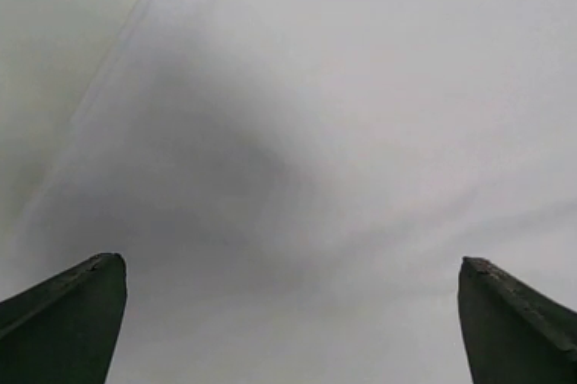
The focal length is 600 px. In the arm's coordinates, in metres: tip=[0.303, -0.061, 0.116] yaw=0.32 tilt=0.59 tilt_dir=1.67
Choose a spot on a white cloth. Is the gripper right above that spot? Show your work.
White cloth: at (414, 51)
Where the gripper would land: (261, 163)
Gap right in the image ≈ 0.063 m
Gap up in the image ≈ 0.046 m
Image right, in the arm's axes = (cos(yaw), sin(yaw)) = (cos(0.32), sin(0.32)) = (0.949, 0.315)
Image up, in the arm's axes = (-sin(yaw), cos(yaw)) = (-0.315, 0.949)
Move = gap right × image right + gap up × image up = 0.063 × (0.949, 0.315) + 0.046 × (-0.315, 0.949) = (0.045, 0.063) m
New position = tip + move = (0.303, -0.061) + (0.045, 0.063) = (0.348, 0.002) m
Length of the move = √(0.045² + 0.063²) = 0.077 m
Lined up (within 0.02 m)? 0.077 ≥ 0.02, so no
